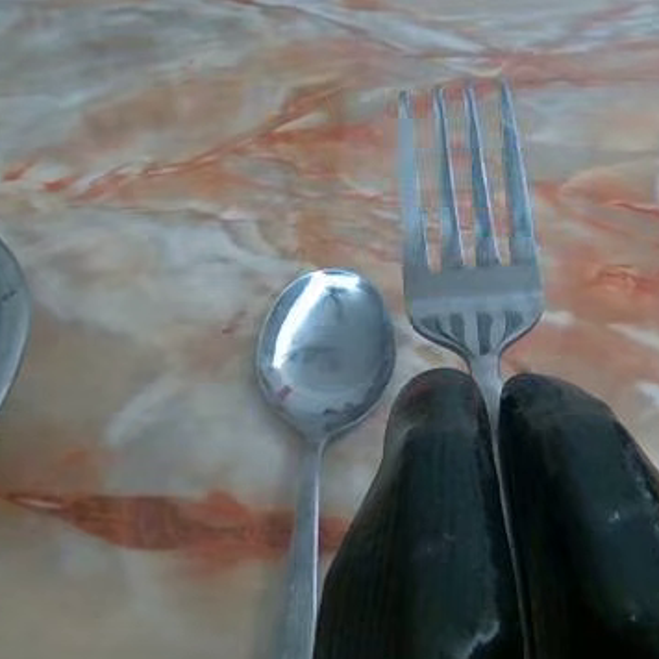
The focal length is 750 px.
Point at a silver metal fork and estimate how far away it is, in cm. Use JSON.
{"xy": [476, 308], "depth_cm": 12.8}
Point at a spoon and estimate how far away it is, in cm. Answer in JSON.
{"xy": [324, 345], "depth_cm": 21.2}
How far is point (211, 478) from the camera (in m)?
0.192
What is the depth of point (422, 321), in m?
0.128
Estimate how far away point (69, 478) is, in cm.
19.0
